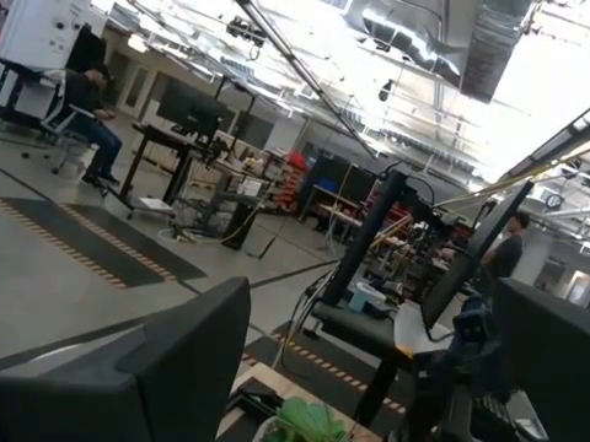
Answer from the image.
**Question:** Between pixel (38, 232) and pixel (268, 297), what's the distance? I need it in centimeters. Number only.
**Answer:** 175

**Question:** How far does the camera sit from pixel (38, 232)? I need it in centimeters. Number only.
**Answer:** 291

**Question:** Find the depth of pixel (580, 84). I need it in centimeters. Number only.
**Answer:** 288

**Question:** Now find how far pixel (578, 378) is from pixel (580, 84). I need it in centimeters. Number only.
**Answer:** 372

